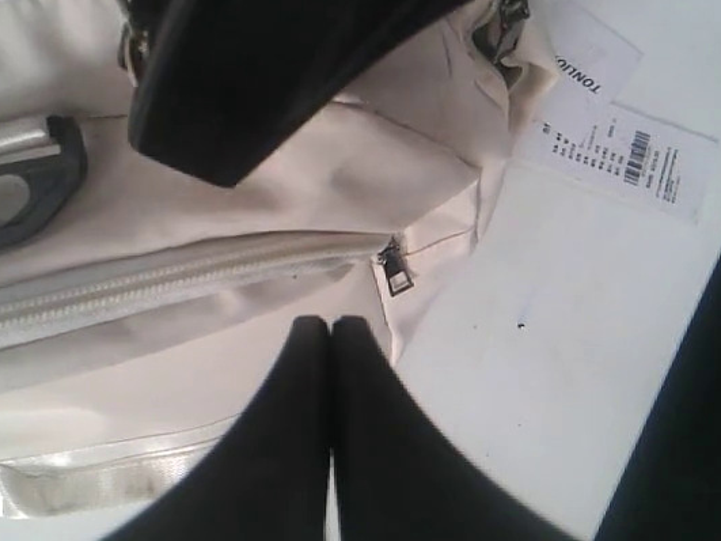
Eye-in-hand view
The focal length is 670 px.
the barcode offset from the jaw tips along pointing direction = 251 millimetres
